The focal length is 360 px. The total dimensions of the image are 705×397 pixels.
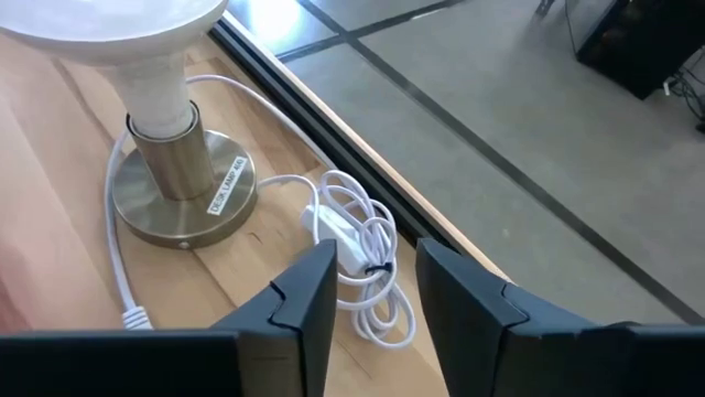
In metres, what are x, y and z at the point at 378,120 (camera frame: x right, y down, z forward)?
(0.125, -0.335, 1.609)

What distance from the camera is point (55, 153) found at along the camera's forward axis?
0.896 ft

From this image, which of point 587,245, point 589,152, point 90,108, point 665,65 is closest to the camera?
point 90,108

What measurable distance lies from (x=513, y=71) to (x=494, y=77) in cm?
17.0

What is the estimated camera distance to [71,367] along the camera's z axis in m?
0.035

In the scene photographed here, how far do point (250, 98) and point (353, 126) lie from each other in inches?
49.29

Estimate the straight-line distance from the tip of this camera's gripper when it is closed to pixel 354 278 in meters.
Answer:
0.128

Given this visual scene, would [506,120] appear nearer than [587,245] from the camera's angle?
No

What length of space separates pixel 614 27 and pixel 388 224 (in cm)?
242.6

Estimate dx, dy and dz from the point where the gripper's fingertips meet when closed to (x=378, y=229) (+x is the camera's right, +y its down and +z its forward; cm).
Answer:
(0.8, 0.4, 13.1)

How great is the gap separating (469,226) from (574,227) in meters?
0.457

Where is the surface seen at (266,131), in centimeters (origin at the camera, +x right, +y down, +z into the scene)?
(-7.5, -5.7, 31.8)

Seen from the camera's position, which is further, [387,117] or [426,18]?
[426,18]

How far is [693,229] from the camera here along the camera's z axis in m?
1.526

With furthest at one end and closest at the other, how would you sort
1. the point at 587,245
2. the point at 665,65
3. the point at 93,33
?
1. the point at 665,65
2. the point at 587,245
3. the point at 93,33

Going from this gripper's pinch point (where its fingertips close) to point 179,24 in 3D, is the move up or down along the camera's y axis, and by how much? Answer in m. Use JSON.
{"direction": "up", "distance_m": 0.080}

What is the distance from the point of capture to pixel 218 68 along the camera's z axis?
0.355m

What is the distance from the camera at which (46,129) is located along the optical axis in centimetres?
28.4

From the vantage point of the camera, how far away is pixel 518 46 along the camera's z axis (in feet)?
7.101

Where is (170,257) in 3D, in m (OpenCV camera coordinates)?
(-0.122, 0.042, 0.242)

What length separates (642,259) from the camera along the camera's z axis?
139.7 cm

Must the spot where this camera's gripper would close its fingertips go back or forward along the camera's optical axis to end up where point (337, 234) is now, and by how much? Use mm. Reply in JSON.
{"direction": "forward", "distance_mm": 128}

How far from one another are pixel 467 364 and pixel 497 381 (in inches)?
0.45

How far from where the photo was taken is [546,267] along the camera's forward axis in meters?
1.308

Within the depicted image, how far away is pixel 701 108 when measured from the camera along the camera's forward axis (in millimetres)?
2006

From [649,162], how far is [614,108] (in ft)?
1.239
